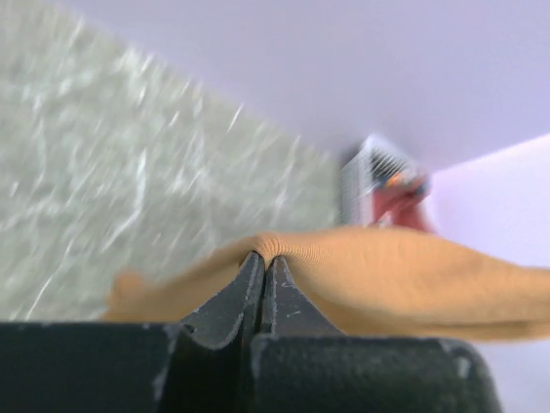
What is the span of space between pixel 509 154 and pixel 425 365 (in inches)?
37.29

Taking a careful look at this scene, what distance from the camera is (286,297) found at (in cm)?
9.6

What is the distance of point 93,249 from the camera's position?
47.5cm

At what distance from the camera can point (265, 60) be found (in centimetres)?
62.1

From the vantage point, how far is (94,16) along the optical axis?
0.554 metres

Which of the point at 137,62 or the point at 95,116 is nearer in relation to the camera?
the point at 95,116

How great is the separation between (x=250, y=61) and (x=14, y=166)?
37.0 cm

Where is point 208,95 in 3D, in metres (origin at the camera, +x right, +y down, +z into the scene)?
(-0.117, -0.194, 0.675)

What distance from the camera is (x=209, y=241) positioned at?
1.948ft

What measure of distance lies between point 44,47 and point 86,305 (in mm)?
336

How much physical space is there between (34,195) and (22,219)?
3.1cm

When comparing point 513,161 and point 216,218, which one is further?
point 513,161

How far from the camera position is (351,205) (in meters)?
0.812

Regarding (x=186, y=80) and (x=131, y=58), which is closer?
(x=131, y=58)

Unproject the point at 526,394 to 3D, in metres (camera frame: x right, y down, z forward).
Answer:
(0.463, 0.347, 0.676)

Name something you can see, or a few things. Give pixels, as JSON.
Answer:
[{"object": "cloth", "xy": [393, 276]}]

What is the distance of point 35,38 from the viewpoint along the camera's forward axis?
1.634ft

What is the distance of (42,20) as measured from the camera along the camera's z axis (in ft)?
1.676
